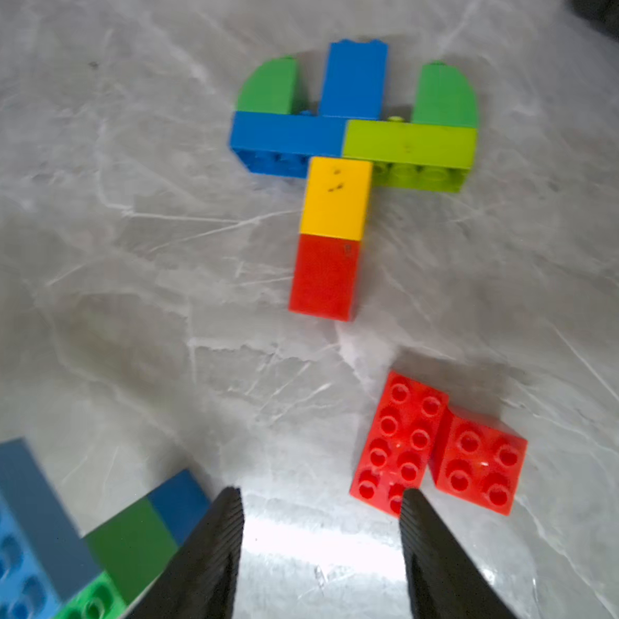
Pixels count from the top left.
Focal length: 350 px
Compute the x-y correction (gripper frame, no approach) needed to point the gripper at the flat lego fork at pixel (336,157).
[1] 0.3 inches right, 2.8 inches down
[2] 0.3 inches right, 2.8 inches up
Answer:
[2]
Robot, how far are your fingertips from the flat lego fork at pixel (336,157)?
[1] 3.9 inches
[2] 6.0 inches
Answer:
[2]
